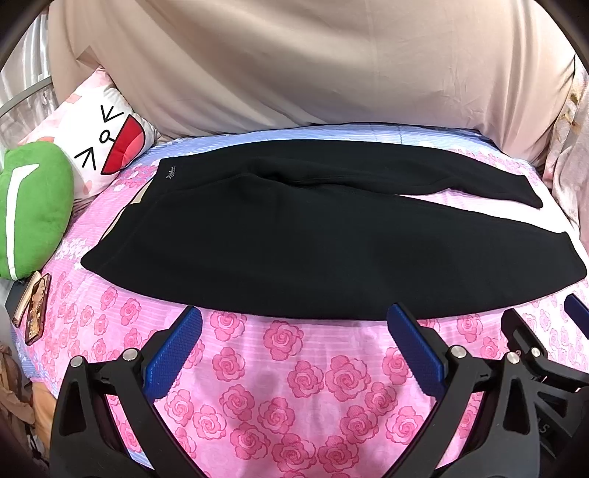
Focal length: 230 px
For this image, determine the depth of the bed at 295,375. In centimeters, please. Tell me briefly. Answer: Roughly 16.8 centimetres.
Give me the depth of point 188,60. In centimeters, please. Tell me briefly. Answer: Around 35.7 centimetres.
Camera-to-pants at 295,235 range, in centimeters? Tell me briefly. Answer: Estimated at 26.2 centimetres.
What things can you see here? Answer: Black pants, a bed with a rose-print sheet, a white pillow with a cartoon face, a green cushion, a phone, beige fabric and gripper fingers.
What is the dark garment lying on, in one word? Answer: Bed
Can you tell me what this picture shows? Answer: A black garment that looks like a pair of pants is laid out on a pink rose-patterned bed, with black gripper fingers with blue pads reaching in from the bottom.
